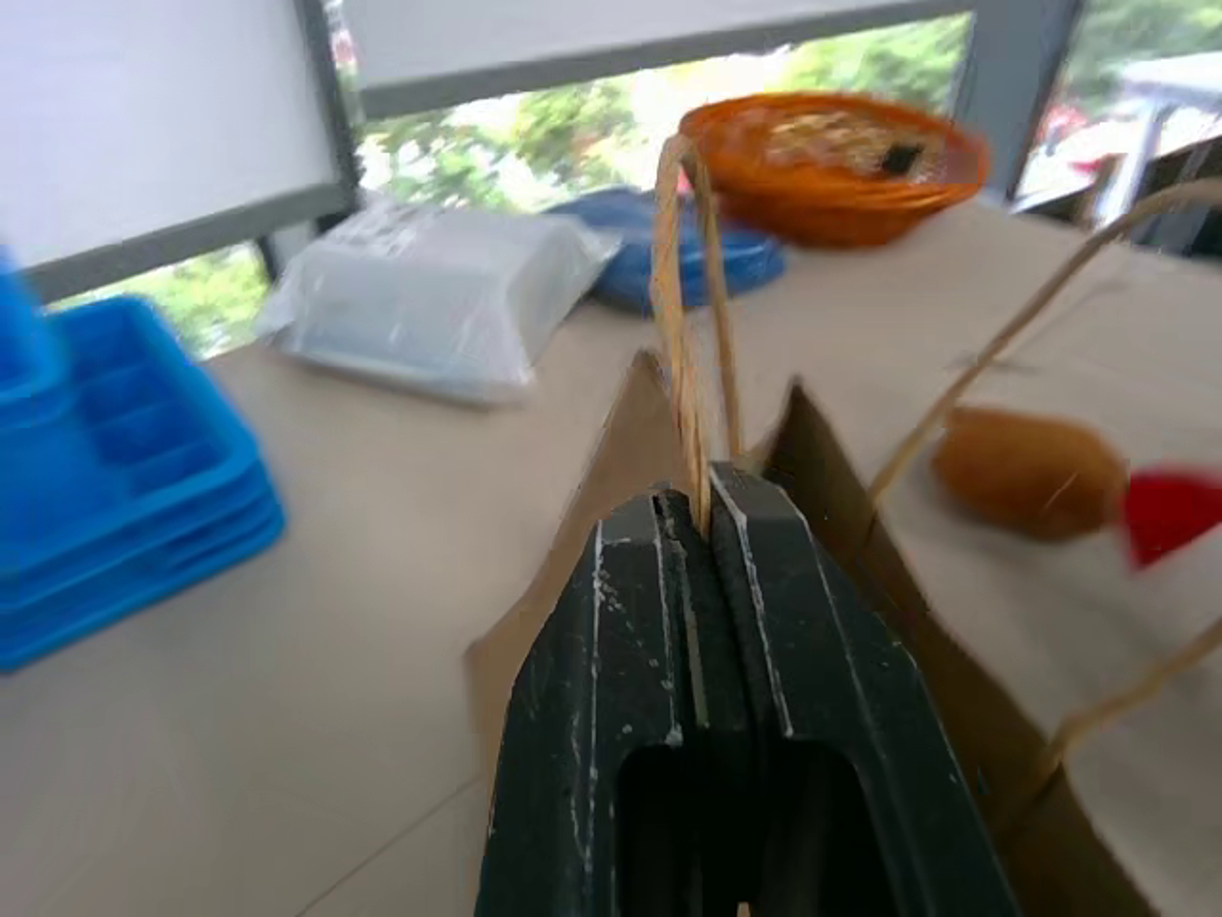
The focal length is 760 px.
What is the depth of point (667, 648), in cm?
6.1
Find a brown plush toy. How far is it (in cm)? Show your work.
Position in the image: (1045, 478)
Edges: (1011, 527), (1047, 418)
Span in the image = √((1047 - 1011)² + (527 - 418)²) = 115 px
Physical span ≈ 5.7 cm
Distance from the camera = focal length · physical span / span in the image = 760 · 5.7 / 115 = 37.7 cm
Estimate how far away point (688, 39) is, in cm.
83.5
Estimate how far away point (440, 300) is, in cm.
46.0
